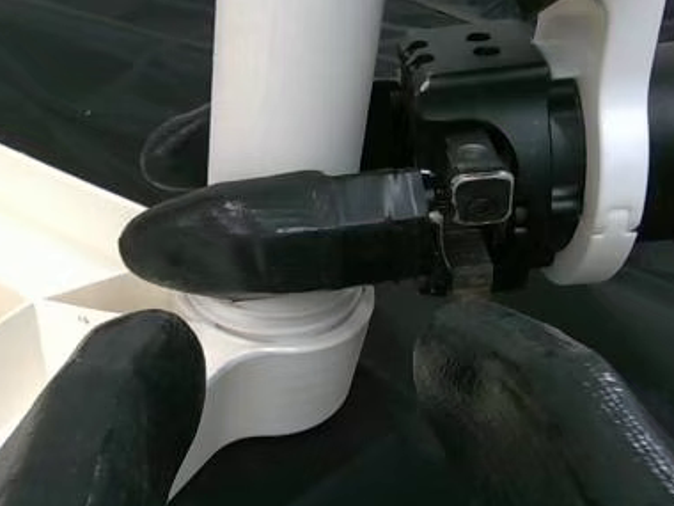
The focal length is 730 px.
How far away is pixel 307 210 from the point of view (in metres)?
0.142

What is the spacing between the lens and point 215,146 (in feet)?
0.525

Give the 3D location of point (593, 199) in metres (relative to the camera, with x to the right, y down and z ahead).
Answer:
(0.054, -0.011, 0.162)

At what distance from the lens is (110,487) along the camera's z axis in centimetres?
6.0

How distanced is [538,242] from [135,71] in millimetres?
304

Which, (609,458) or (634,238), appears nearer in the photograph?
(609,458)

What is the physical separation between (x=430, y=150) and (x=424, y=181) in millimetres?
12

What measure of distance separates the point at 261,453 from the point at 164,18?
0.368m

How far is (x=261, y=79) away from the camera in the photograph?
148 mm

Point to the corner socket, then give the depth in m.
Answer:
(274,371), 0.176 m

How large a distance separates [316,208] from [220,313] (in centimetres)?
4.2

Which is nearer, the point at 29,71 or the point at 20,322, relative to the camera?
the point at 20,322

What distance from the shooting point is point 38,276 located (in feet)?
0.628

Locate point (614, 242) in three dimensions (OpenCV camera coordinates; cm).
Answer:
(5.7, -0.2, 15.7)

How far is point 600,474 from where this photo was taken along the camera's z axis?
0.064 metres

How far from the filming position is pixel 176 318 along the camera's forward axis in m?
0.094

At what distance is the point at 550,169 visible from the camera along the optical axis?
16.0 cm

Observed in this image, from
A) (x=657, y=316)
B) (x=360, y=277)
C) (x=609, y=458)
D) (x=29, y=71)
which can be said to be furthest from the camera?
(x=29, y=71)
